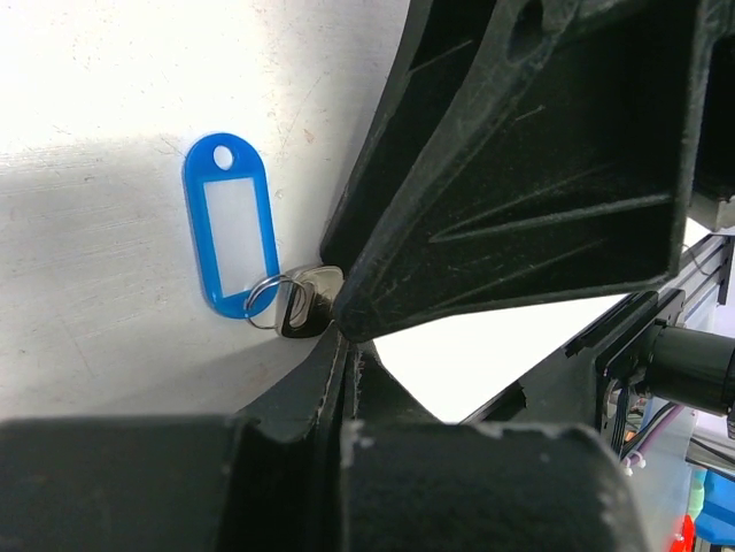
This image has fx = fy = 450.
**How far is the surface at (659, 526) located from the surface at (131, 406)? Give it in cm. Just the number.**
69.5

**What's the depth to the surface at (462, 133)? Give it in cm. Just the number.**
8.9

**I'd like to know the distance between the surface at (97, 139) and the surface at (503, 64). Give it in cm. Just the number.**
8.5

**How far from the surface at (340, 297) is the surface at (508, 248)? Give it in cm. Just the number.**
4.5

